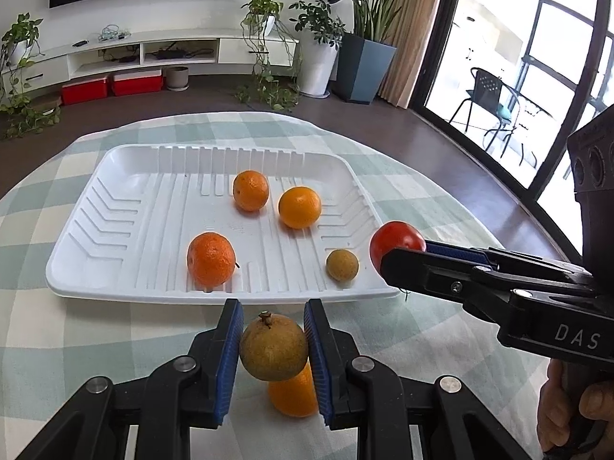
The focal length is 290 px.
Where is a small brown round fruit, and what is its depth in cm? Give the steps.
Position in the image: (341, 263)
Edges: (330, 253), (354, 277)
Size in pixels = √((354 - 330)² + (277 - 253)²) = 34 px
True size ≈ 2.7 cm
Depth = focal length · true size / size in pixels = 290 · 2.7 / 34 = 23.0 cm
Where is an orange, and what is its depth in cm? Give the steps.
Position in the image: (298, 203)
Edges: (278, 212), (320, 202)
Size in pixels = √((320 - 278)² + (212 - 202)²) = 43 px
True size ≈ 3.9 cm
Depth = focal length · true size / size in pixels = 290 · 3.9 / 43 = 26.3 cm
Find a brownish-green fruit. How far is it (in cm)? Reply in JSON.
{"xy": [272, 344], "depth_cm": 9.8}
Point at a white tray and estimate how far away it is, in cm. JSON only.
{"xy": [148, 199], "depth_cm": 27.6}
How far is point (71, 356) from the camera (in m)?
0.152
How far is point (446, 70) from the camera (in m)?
2.066
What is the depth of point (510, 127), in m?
1.852
